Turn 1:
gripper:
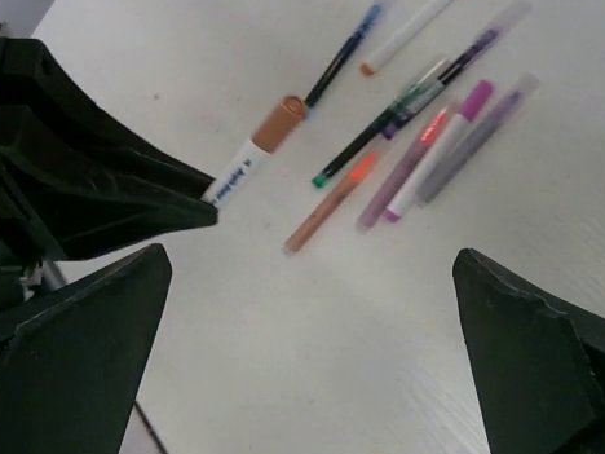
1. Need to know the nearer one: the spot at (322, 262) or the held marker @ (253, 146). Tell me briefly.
Should be the held marker @ (253, 146).
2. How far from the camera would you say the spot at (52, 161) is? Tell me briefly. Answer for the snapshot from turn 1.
Close to 206 mm.
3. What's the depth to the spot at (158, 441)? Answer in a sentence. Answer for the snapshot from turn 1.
The camera is 457 mm from the spot at (158, 441).
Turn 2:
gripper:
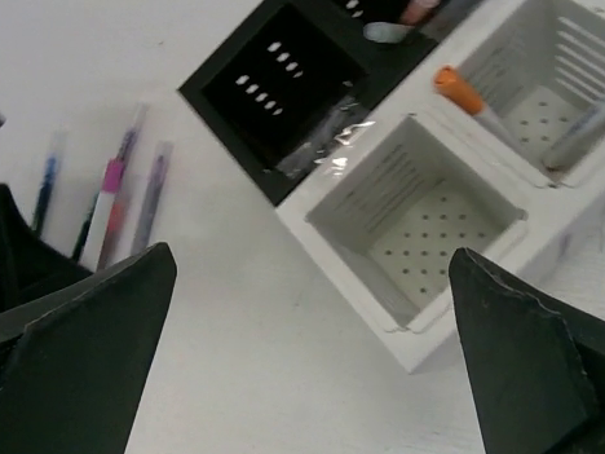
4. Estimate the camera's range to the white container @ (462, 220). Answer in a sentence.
Its depth is about 328 mm.
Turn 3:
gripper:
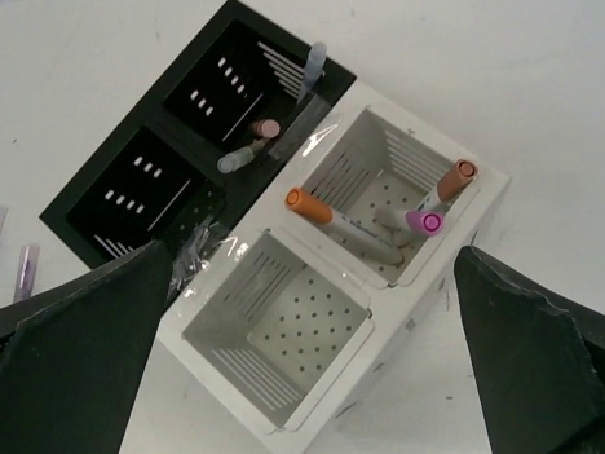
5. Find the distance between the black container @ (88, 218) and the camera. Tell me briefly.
335 mm from the camera.
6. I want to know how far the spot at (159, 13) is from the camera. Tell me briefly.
Estimated at 502 mm.
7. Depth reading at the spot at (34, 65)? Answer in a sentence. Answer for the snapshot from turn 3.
The spot at (34, 65) sits about 523 mm away.
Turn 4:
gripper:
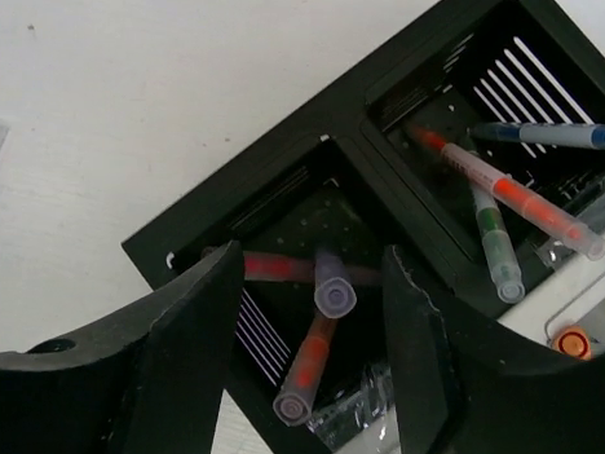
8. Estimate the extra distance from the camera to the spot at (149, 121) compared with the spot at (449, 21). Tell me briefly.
140 mm farther.
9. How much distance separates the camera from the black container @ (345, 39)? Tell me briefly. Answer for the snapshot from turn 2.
Approximately 269 mm.
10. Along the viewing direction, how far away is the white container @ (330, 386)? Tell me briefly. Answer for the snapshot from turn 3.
Approximately 259 mm.
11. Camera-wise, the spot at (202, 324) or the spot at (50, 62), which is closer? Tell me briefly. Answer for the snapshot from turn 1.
The spot at (50, 62), I think.
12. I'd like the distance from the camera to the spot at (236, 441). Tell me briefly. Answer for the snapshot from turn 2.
Somewhere near 390 mm.
